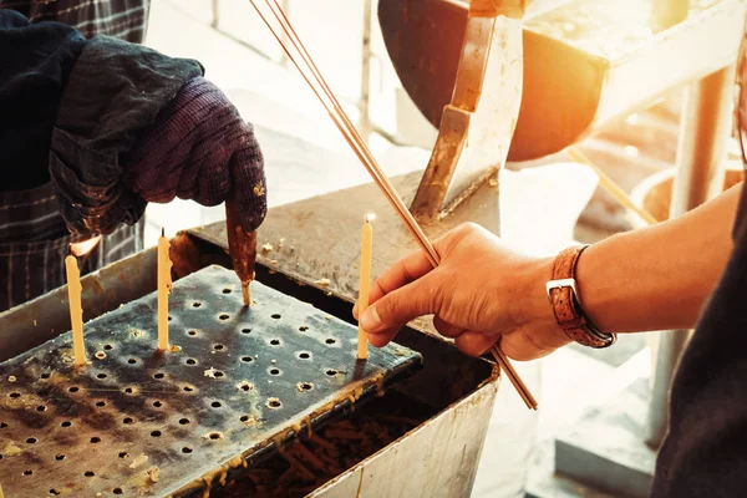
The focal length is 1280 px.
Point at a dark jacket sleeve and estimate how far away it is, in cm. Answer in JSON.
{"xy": [107, 128], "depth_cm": 101.1}
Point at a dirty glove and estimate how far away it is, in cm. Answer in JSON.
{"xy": [199, 155], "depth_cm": 103.4}
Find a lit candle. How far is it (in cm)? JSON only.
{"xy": [365, 281], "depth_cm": 102.7}
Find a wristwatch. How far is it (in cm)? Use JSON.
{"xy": [573, 301], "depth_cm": 97.4}
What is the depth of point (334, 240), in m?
1.24
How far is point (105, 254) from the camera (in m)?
1.44
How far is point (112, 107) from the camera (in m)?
1.02
